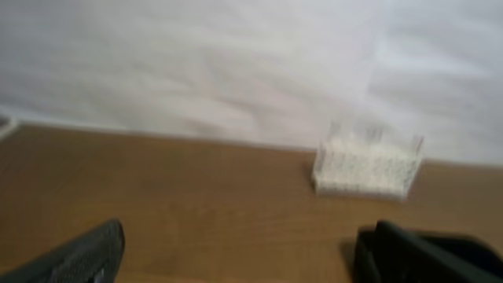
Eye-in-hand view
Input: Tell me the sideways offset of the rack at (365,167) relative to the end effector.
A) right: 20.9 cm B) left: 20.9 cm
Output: A
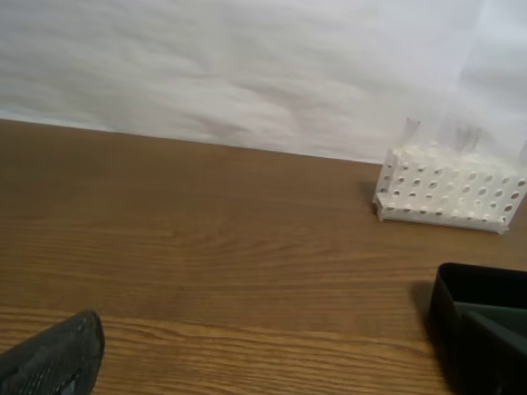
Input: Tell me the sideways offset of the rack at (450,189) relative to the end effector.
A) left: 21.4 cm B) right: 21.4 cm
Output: B
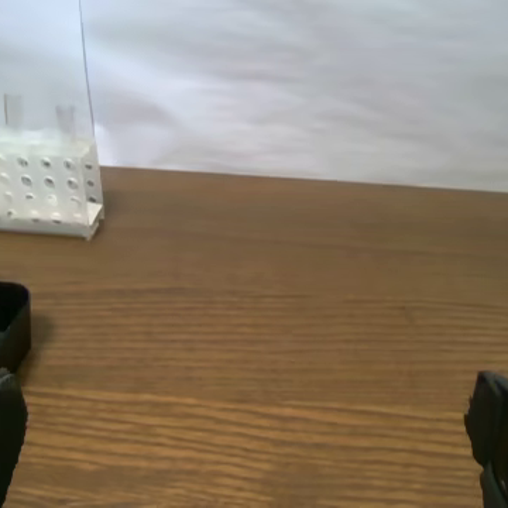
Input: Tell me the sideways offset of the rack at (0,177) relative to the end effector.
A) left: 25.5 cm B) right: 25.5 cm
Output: A
